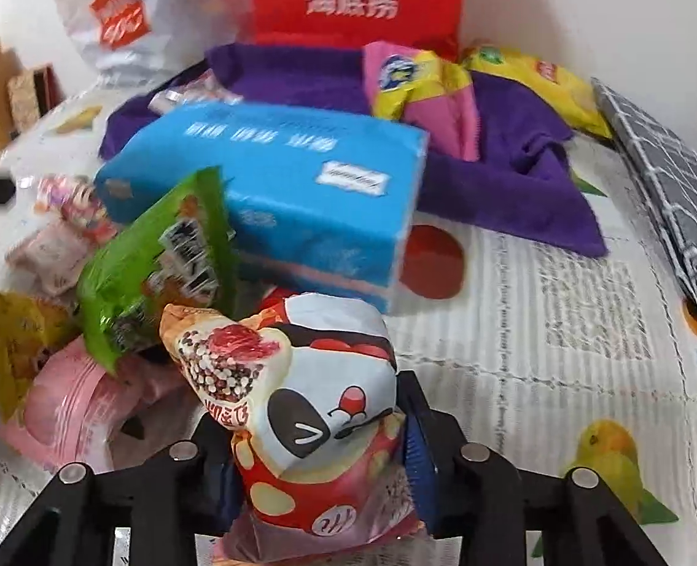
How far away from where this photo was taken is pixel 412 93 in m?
0.236

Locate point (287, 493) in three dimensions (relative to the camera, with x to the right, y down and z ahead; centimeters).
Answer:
(-1.2, 4.5, 7.1)

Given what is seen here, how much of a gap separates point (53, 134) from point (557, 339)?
19.76 inches

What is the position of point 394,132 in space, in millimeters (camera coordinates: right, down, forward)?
(23, -72, 172)

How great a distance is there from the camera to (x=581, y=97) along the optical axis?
0.326 metres

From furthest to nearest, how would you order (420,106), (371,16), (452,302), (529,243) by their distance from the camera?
(371,16) → (420,106) → (529,243) → (452,302)

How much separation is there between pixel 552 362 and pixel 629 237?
145 millimetres

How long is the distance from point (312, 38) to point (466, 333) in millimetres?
349

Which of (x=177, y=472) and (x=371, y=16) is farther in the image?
(x=371, y=16)

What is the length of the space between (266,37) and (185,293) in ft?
1.204

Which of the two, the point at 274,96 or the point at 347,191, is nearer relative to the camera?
the point at 347,191

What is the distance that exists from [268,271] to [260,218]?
32 millimetres

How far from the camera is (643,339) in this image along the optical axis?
167 millimetres

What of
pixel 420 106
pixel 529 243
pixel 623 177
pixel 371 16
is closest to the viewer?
pixel 529 243

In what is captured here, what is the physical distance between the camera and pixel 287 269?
163 mm

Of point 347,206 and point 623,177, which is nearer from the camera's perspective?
point 347,206

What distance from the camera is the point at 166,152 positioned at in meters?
0.158

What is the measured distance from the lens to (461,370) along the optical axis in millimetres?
157

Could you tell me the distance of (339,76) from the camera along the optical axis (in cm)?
35.3

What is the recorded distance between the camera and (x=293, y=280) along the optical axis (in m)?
0.168

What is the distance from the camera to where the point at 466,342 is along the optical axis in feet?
0.547

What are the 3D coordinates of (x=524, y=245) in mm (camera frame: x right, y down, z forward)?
(106, -23, 210)
